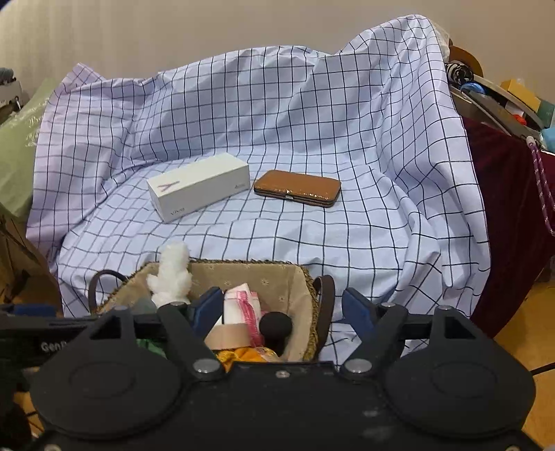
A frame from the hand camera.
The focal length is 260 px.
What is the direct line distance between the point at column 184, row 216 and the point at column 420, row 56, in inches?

24.7

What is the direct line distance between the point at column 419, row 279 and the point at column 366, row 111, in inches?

15.9

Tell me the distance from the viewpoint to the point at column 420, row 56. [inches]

17.6

